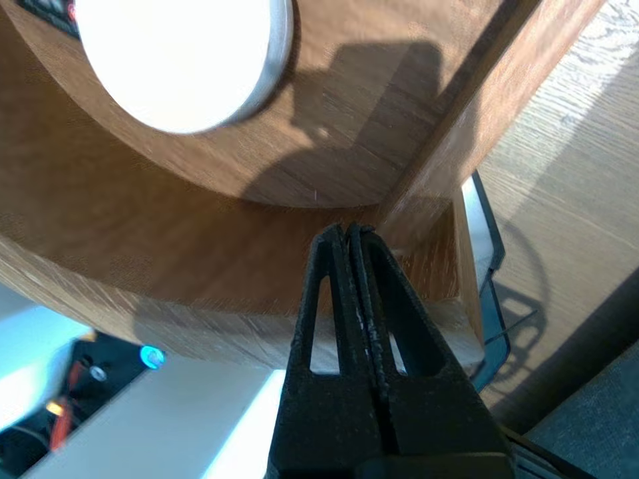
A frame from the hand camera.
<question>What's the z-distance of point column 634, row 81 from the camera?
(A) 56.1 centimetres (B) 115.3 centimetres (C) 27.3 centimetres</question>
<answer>A</answer>
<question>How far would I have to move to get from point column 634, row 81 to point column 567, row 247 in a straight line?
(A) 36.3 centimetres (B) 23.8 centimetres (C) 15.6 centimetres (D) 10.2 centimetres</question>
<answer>B</answer>
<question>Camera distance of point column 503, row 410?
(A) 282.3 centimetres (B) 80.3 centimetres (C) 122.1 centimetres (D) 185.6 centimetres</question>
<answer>B</answer>
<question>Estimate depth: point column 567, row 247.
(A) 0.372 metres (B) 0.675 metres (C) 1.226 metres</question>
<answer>B</answer>
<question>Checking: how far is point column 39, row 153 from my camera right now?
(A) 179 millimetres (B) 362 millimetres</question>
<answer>A</answer>
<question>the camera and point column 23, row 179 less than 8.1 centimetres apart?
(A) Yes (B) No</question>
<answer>B</answer>
